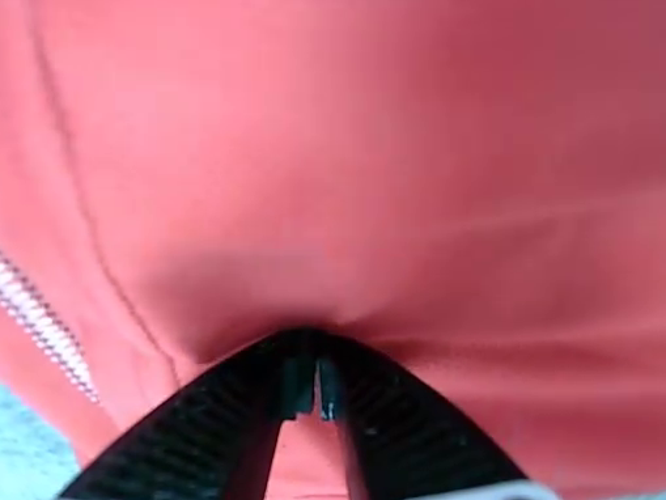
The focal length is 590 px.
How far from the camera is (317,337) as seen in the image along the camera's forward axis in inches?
4.98

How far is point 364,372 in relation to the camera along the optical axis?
111mm

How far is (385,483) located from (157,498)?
0.031 meters

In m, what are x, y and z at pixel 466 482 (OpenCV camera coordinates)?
(0.019, 0.032, 0.085)

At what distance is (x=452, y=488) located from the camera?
83 mm

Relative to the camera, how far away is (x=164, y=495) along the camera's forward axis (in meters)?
0.083

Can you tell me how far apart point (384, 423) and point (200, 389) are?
0.106ft

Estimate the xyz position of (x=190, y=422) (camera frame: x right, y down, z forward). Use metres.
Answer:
(-0.023, 0.028, 0.096)

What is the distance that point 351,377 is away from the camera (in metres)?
0.111

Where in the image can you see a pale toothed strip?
[5,278]

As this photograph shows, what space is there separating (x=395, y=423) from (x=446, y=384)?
4.8cm

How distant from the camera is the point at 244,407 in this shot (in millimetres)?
101

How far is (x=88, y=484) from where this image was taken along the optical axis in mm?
84

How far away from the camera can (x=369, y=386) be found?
107mm

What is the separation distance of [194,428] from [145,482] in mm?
12
